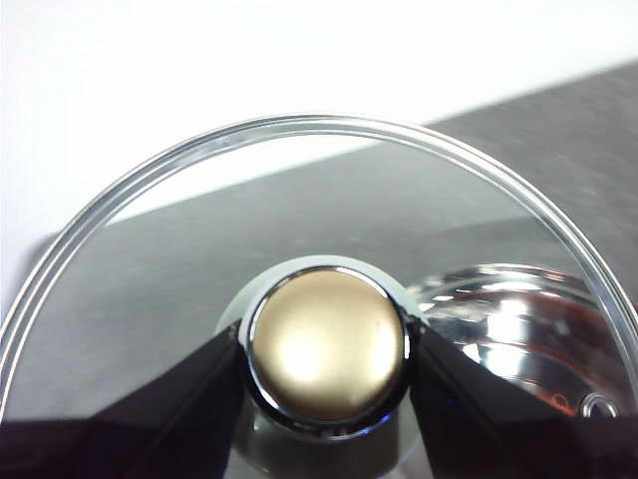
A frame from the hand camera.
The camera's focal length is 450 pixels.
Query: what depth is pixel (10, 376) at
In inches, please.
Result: 5.7
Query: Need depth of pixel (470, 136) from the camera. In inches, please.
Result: 31.5
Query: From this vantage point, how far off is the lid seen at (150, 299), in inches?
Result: 25.4
